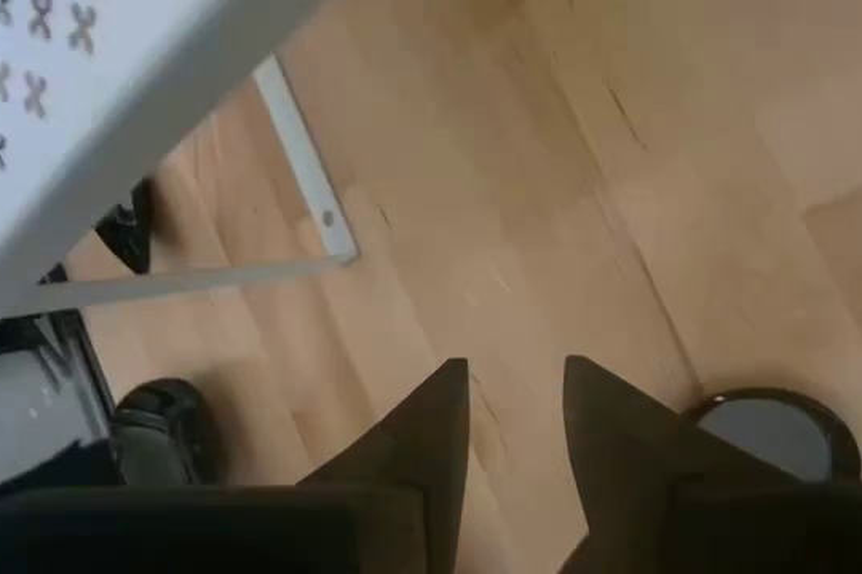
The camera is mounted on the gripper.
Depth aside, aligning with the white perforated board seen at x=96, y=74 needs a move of 6.3 centimetres left and 5.9 centimetres up.
